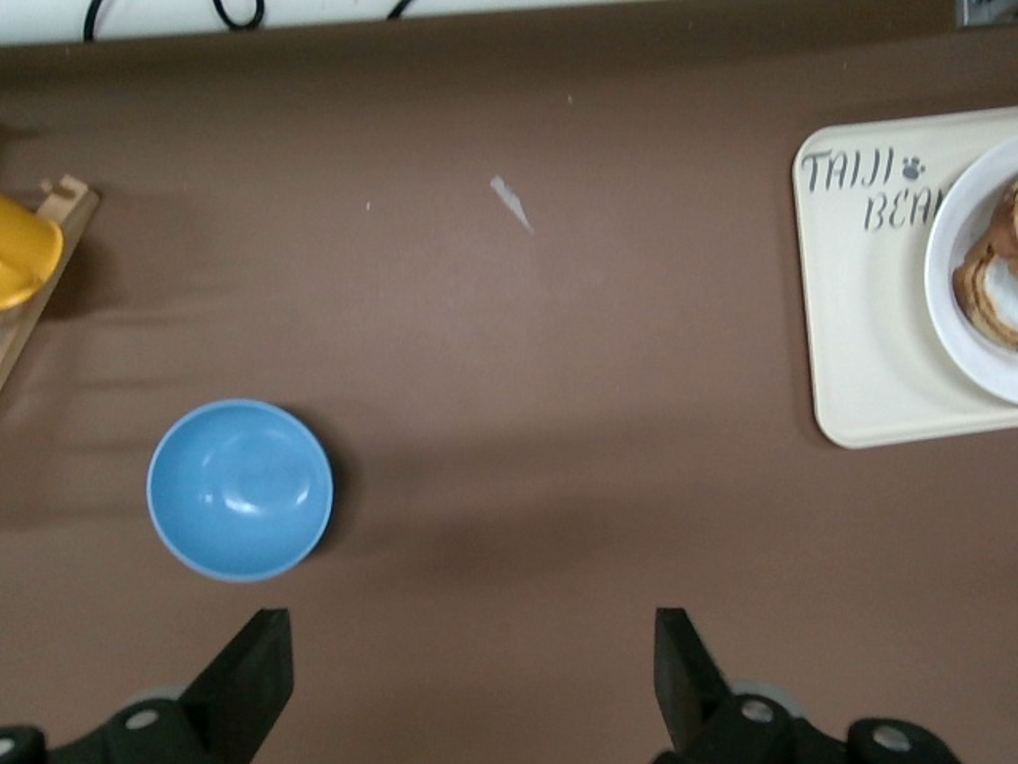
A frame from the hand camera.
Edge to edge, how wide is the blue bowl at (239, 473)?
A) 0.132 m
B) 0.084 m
A
